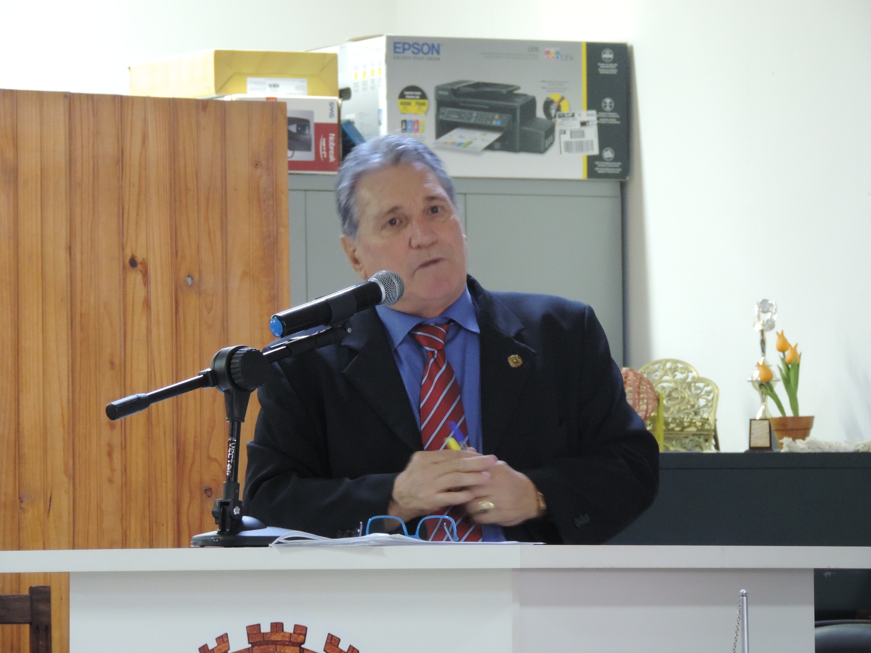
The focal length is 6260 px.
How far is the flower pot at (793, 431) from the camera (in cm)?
1230.0
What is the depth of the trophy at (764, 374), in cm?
1230.0
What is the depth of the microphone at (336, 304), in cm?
895.0
